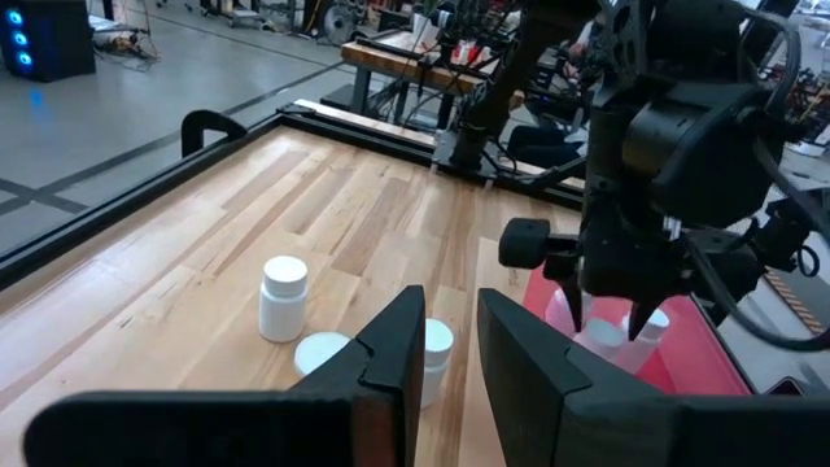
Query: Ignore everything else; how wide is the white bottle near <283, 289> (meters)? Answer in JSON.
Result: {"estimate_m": 0.038}
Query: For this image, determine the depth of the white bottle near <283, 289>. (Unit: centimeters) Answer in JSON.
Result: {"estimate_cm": 34.6}
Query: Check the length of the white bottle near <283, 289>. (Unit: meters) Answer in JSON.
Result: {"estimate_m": 0.078}
